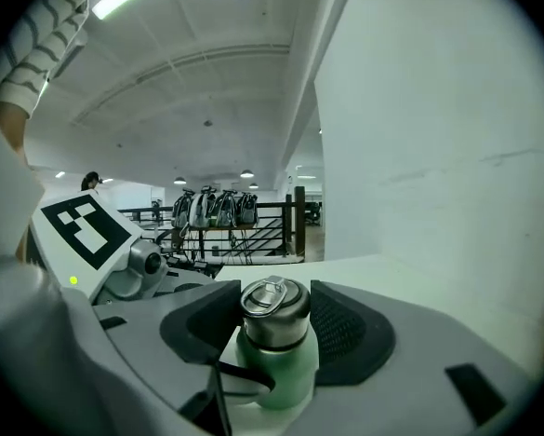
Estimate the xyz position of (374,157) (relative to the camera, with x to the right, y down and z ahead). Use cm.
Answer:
(43.2, -25.2, 48.6)

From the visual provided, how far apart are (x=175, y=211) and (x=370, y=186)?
1892 millimetres

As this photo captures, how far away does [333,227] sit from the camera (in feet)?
3.020

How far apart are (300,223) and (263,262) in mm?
874

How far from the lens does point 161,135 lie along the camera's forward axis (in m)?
3.548

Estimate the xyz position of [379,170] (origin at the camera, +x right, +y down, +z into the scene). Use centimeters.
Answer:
(43.6, -19.2, 46.7)

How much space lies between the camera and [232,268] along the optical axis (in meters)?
0.436

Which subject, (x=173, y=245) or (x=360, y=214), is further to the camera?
(x=173, y=245)

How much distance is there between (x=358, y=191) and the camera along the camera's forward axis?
0.627 metres

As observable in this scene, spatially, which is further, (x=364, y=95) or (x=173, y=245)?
(x=173, y=245)

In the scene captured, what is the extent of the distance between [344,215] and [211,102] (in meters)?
3.940

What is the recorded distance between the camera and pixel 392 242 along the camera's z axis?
41.7 cm

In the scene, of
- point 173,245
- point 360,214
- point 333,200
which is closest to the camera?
point 360,214

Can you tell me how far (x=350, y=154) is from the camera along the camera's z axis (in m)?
0.664

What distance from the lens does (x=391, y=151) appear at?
387 millimetres

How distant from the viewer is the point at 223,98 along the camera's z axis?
8.622ft

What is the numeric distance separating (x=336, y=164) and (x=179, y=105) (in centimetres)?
406.9

